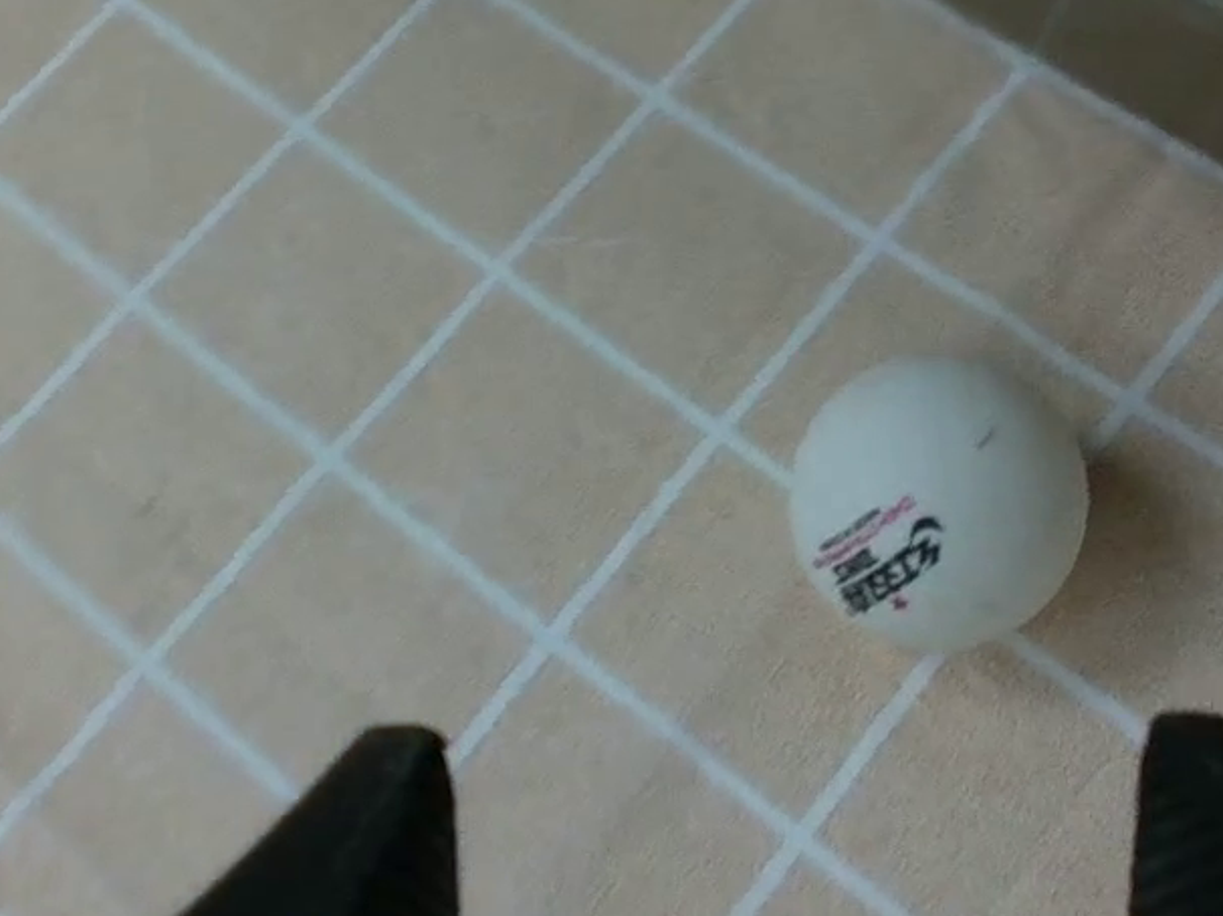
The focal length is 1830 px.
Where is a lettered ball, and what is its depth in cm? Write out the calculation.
Pixel: (939, 503)
Opposite edges: (820, 410), (1057, 594)
Span in the image = √((1057 - 820)² + (594 - 410)²) = 300 px
True span ≈ 4.0 cm
Depth = focal length × true span / span in the image = 1830 × 4.0 / 300 = 24.4 cm
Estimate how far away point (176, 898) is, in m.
0.264
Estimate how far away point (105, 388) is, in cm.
30.5
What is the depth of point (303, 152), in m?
0.320
